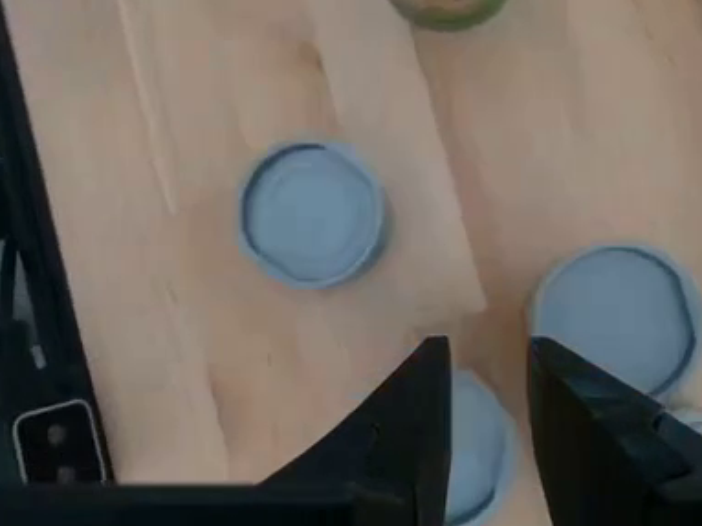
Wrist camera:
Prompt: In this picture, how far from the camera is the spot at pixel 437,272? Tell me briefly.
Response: Close to 11.0 inches.

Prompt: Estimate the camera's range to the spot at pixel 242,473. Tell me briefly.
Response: Depth: 11.6 inches.

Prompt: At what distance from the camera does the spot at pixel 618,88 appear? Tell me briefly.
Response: Approximately 10.5 inches.

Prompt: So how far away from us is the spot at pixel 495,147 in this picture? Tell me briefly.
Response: 10.9 inches, roughly.

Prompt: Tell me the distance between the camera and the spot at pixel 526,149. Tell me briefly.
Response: About 10.8 inches from the camera.

